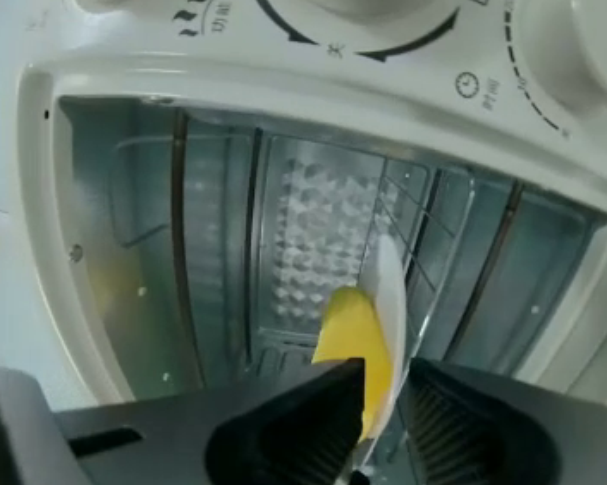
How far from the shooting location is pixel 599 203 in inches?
2.17

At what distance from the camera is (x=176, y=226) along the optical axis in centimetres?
15.1

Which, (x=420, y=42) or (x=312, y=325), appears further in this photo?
(x=312, y=325)

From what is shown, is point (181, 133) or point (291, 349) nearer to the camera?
point (181, 133)

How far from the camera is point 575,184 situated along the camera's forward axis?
0.055m

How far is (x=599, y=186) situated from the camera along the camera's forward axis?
0.168ft

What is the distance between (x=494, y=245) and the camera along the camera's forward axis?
0.131 m

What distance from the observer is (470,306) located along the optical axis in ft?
0.503

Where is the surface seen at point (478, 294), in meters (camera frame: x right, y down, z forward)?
(0.116, 0.038, 0.147)

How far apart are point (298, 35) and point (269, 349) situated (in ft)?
1.325

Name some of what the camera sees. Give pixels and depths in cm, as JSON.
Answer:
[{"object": "white microwave", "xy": [346, 78], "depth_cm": 5.1}]

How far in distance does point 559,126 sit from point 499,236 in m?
0.101

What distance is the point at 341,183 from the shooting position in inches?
12.39

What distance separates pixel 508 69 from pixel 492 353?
0.539 ft

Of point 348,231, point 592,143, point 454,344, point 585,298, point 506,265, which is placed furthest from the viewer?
point 348,231

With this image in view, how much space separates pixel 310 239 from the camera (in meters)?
0.350

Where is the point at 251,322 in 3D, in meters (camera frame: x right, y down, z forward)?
(-0.081, 0.121, 0.402)
